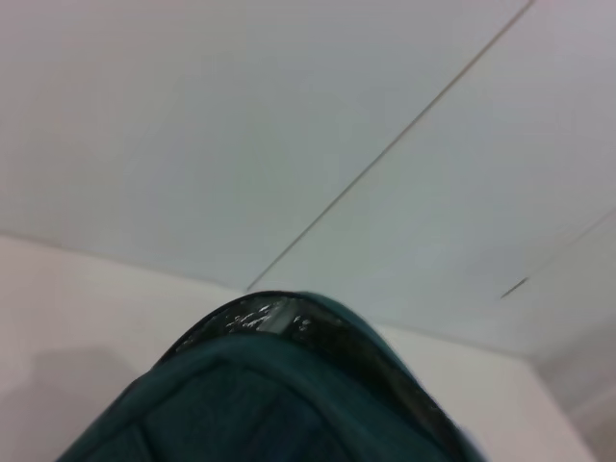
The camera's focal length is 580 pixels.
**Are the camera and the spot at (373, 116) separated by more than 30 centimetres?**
yes

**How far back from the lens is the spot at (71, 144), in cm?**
40.2 centimetres

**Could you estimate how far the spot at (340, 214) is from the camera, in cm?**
55.1 centimetres

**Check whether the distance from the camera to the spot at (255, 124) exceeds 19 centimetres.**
yes

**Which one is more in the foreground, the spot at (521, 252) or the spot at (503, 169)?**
the spot at (503, 169)

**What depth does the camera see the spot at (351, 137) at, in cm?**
48.8 centimetres

